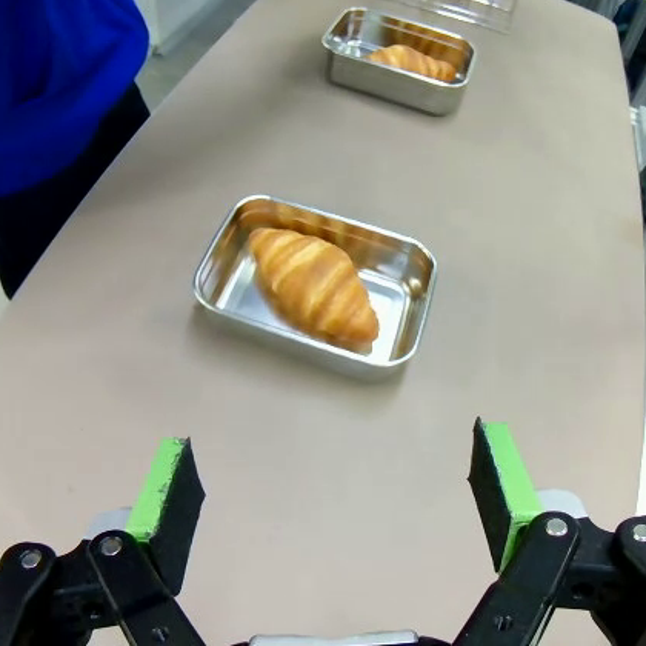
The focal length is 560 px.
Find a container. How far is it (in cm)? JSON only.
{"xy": [396, 268], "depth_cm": 51.0}
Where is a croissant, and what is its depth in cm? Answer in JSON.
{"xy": [308, 276], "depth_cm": 46.7}
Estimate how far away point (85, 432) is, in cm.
41.1
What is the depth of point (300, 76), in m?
0.686
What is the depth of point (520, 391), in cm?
47.1
